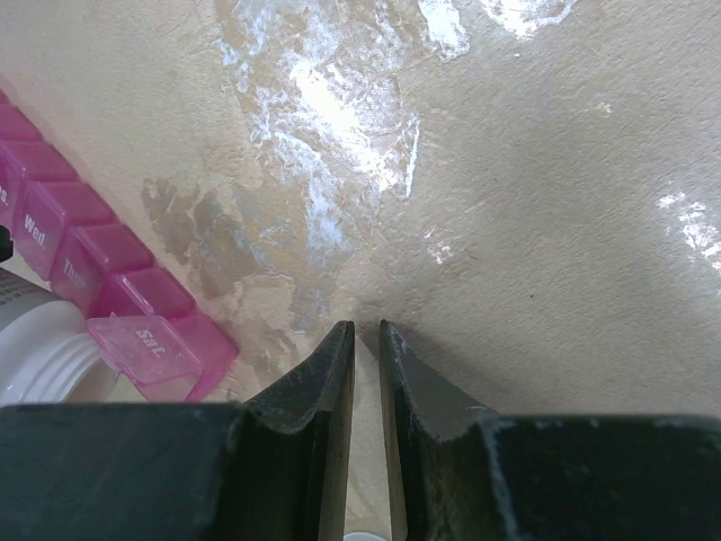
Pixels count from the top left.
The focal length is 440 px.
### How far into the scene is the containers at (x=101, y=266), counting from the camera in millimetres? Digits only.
174

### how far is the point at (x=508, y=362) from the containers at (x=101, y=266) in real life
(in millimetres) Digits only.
156

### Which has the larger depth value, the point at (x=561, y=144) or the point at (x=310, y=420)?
point at (x=561, y=144)

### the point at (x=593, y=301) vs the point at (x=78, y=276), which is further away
point at (x=78, y=276)

